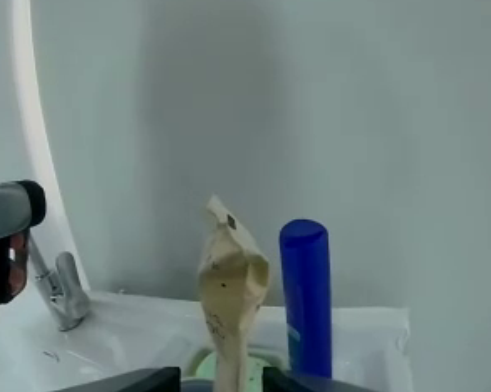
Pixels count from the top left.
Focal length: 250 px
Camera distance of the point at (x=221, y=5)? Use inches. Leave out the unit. 13.6
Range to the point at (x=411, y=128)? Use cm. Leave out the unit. 30.8
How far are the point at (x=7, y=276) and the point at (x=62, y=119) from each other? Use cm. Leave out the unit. 50.9
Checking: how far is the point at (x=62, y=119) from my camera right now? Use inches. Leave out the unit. 19.6
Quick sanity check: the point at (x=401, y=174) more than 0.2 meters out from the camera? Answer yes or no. yes
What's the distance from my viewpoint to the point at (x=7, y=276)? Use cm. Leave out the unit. 12.4
